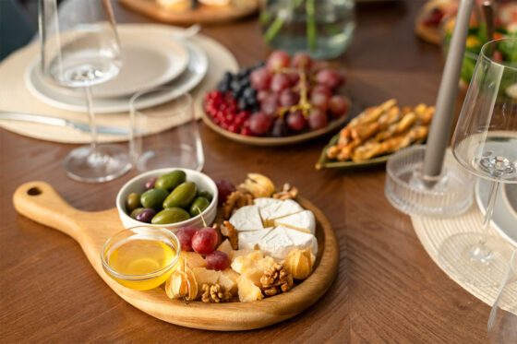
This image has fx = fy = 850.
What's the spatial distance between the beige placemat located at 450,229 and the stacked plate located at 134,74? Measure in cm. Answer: roughly 53.4 centimetres
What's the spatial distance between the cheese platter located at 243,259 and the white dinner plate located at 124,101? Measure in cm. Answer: roughly 41.0 centimetres
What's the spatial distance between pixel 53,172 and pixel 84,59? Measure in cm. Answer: roughly 14.9 centimetres
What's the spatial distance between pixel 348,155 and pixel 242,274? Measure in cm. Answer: roughly 25.3 centimetres
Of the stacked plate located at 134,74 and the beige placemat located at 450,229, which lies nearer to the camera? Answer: The beige placemat is the nearer one.
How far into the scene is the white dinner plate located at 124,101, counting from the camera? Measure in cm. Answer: That's 118.1 centimetres.
